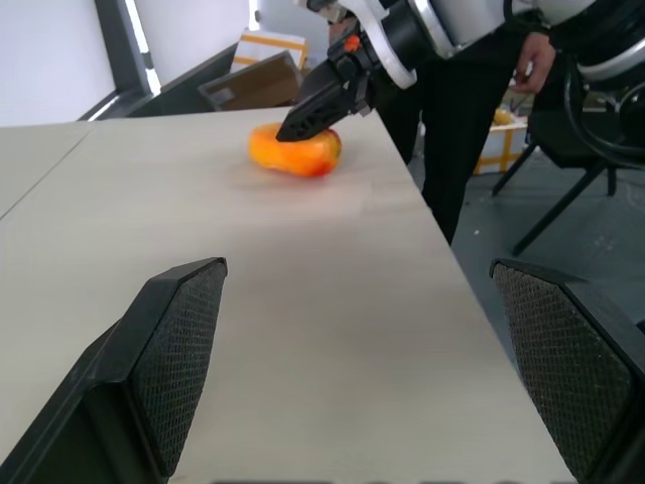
### Checking: how far is the point at (175,400) from my camera right now? A rough figure will do.
7 cm

### How far does the point at (547,289) lie from the point of view of this shot? A rough figure will do.
8 cm

### Distance of the point at (324,68) from the lens? A rough figure will do.
32 cm

### Need depth of the point at (546,24) from the camera. A rough figure will do.
27 cm

### Work out how far the point at (366,47) is from the point at (146,359). A rough figure will do.
29 cm

